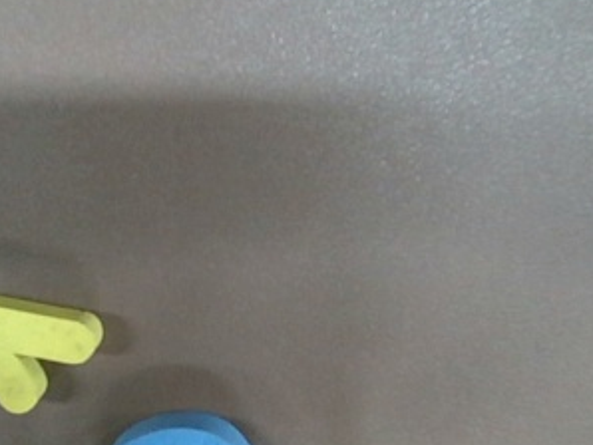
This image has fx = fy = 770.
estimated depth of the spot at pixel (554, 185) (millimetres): 147
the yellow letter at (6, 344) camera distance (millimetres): 139
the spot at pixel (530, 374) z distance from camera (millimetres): 153
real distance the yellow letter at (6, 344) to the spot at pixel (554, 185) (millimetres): 106
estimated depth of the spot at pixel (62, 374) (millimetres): 148
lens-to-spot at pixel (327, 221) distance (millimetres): 146
